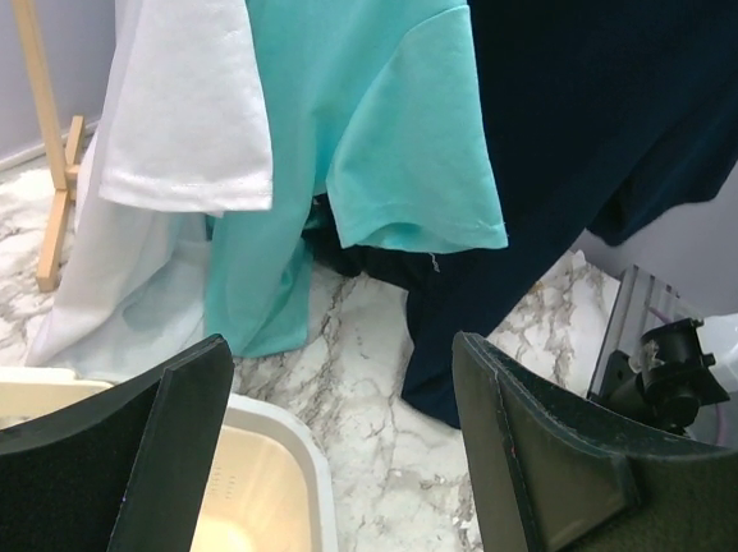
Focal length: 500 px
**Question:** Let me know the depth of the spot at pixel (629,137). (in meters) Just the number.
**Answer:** 0.37

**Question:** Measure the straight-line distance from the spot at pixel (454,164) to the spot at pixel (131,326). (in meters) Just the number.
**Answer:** 0.38

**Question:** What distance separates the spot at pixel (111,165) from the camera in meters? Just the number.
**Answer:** 0.24

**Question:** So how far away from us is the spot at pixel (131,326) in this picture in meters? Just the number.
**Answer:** 0.50

